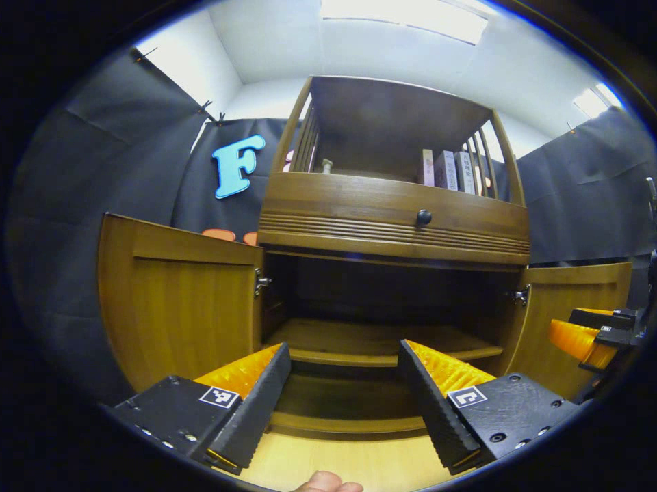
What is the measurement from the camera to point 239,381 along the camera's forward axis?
82 millimetres

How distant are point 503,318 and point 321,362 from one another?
0.40 meters

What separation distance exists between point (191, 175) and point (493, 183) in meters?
1.13

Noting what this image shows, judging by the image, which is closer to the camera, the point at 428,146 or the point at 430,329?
the point at 430,329

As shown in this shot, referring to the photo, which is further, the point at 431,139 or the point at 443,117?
the point at 431,139

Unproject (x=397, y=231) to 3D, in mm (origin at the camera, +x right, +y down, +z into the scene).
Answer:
(108, -25, 332)

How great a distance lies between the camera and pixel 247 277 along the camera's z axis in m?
0.30

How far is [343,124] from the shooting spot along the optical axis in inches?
25.33

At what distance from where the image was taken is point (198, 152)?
2.601 ft

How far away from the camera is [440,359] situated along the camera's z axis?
9.5 centimetres

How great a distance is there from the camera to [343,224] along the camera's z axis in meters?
0.33

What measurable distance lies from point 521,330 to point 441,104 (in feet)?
2.37

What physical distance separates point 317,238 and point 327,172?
0.44m

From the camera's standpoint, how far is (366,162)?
778 millimetres

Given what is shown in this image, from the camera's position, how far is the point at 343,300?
674 mm

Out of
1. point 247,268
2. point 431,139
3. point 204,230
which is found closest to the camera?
point 247,268

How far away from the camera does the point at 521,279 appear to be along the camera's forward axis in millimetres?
307

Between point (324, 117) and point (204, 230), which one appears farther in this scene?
point (204, 230)

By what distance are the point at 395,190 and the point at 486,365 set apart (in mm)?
498

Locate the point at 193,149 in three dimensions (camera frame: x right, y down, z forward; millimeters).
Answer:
(-648, -509, 786)

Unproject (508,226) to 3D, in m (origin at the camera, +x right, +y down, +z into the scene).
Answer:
(0.353, -0.046, 0.322)

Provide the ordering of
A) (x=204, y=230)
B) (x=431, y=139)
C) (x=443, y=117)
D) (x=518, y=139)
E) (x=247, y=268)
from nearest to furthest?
1. (x=247, y=268)
2. (x=443, y=117)
3. (x=431, y=139)
4. (x=204, y=230)
5. (x=518, y=139)

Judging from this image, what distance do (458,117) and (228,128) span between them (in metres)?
1.00
